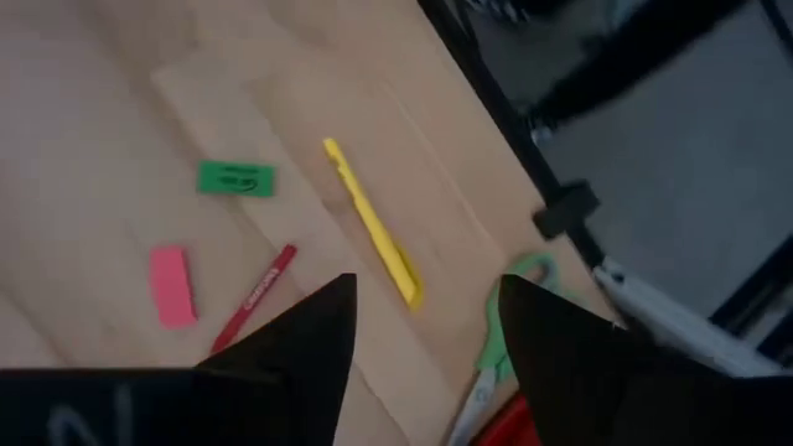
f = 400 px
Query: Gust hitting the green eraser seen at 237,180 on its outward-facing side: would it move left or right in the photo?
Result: Right
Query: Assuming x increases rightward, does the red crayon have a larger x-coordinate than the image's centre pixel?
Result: No
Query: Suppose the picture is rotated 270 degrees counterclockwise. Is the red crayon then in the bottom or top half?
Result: Top
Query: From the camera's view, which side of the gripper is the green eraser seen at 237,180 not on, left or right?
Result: Right
